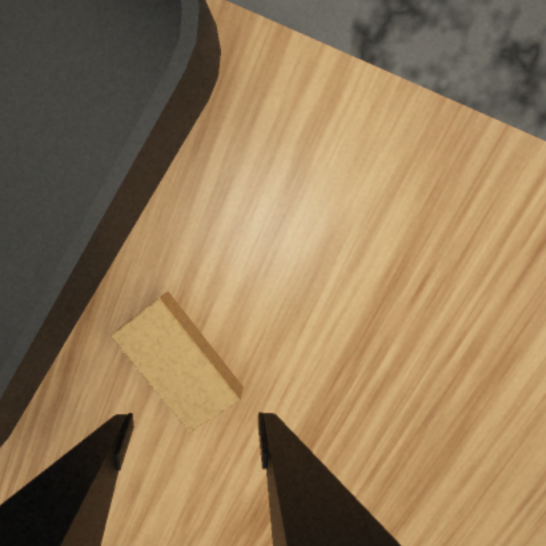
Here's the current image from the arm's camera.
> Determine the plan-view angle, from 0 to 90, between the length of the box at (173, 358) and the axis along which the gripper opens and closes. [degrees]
53
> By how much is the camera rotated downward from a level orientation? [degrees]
79
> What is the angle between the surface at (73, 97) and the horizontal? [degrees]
0
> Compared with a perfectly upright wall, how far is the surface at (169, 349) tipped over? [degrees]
90
